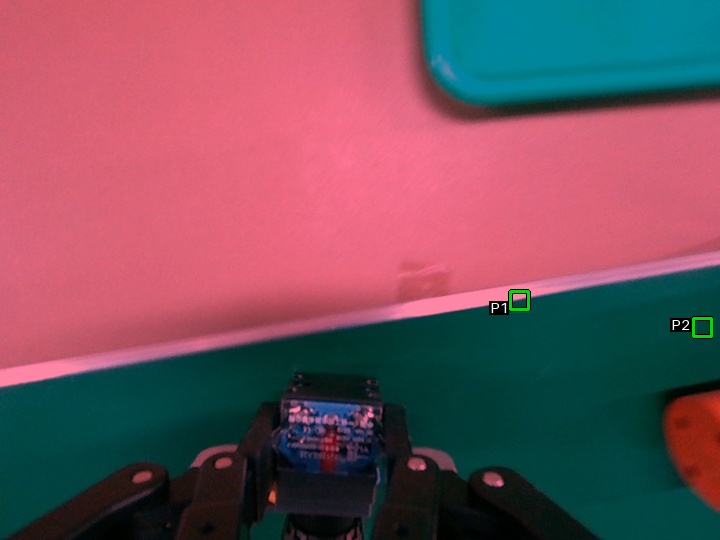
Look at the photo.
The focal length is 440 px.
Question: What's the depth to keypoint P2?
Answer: Approx. 18.4 cm.

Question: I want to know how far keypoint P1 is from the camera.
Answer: Approx. 18.0 cm.

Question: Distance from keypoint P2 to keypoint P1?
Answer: Approx. 8.2 cm.

